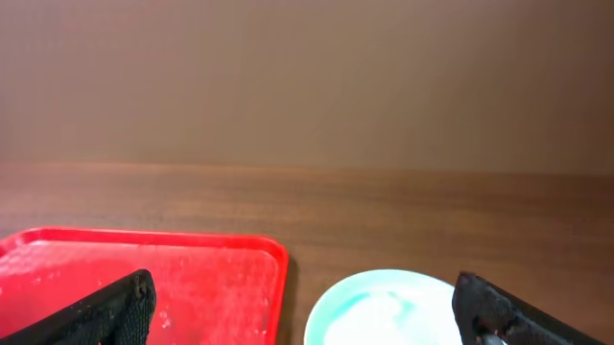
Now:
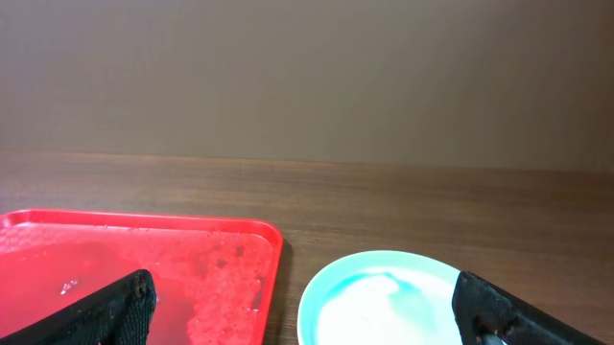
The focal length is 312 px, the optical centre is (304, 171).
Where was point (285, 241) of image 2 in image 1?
[290, 257]
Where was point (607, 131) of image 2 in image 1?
out of view
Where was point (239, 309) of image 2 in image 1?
[247, 331]
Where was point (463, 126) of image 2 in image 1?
[467, 133]
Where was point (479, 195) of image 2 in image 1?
[482, 203]
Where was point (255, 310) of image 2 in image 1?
[263, 332]
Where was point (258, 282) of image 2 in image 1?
[265, 302]
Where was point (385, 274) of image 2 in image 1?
[389, 294]
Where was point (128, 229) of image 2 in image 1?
[137, 246]
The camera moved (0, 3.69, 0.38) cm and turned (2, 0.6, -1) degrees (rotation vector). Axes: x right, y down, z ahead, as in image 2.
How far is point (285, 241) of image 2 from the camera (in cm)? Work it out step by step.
Same point in image 1: (290, 257)
Lens distortion: small
Without the rotation = (290, 257) rotated by (-2, -0.6, 1) degrees = (285, 269)
Parallax in y = 269 − 241 = 28 px
Pixels from centre = 269 − 171 = 98 px
Depth = (focal length × move down − pixels from centre × move ahead) / parallax = (312 × 3.69 − 98 × 0.38) / 28 = (1151.28 − 37.24) / 28 = 1114.04 / 28 = 39.8 cm
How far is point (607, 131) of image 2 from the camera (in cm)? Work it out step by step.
Same point in image 1: out of view, so can't triangulate
Depth by eye ≈ 55.8 cm
